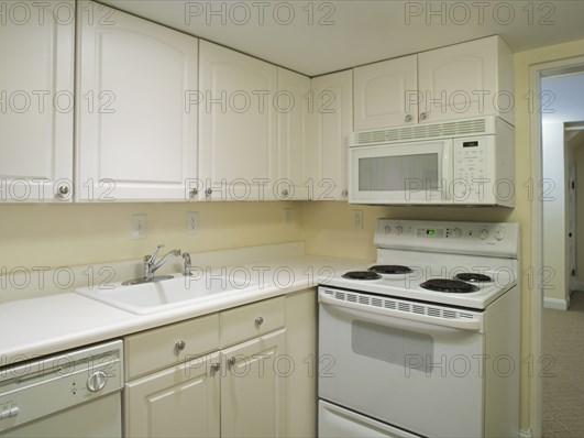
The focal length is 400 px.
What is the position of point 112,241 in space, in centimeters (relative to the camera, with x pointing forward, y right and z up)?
(189, -84, -11)

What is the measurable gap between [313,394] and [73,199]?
57.4 inches

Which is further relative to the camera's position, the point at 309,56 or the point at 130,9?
the point at 309,56

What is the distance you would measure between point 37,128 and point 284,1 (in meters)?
1.05

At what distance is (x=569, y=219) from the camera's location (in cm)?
517

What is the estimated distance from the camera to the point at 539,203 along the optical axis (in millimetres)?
2100

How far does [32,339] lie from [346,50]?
1883 mm

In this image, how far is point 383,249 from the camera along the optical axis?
8.04 ft

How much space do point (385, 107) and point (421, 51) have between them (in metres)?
0.33

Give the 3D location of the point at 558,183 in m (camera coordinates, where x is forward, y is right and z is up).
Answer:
(4.60, 3.03, 0.41)

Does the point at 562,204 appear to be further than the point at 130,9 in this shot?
Yes

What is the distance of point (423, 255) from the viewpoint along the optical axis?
229cm

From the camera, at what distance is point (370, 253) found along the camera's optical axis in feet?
8.67

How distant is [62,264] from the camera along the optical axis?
173cm

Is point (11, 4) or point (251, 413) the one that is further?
point (251, 413)

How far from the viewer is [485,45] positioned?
192 cm

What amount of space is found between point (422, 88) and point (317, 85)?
72 cm

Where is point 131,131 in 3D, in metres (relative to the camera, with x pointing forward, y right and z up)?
(1.66, -0.66, 0.36)

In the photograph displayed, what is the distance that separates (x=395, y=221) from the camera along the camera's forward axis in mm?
2394

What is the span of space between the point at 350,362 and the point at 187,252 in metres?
1.02

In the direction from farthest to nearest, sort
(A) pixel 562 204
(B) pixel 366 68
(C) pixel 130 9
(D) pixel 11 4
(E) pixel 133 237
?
1. (A) pixel 562 204
2. (B) pixel 366 68
3. (E) pixel 133 237
4. (C) pixel 130 9
5. (D) pixel 11 4

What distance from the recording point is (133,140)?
1.67 meters

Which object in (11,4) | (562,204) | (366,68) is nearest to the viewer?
(11,4)
